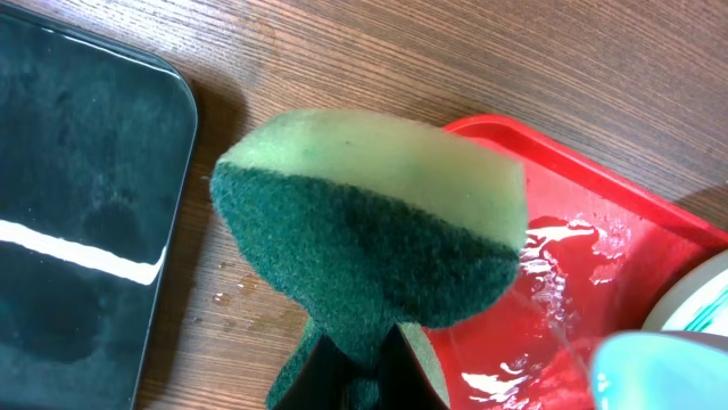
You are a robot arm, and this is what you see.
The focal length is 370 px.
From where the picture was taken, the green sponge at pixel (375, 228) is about 7.2 centimeters away.
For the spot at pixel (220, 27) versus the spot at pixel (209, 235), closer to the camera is the spot at pixel (220, 27).
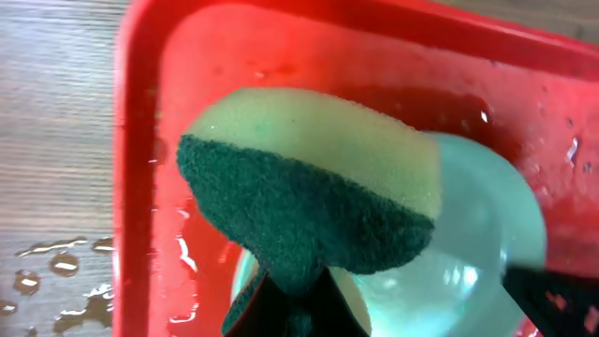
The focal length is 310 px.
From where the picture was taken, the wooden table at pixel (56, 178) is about 14.8 centimeters away.
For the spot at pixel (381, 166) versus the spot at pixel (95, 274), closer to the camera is the spot at pixel (381, 166).
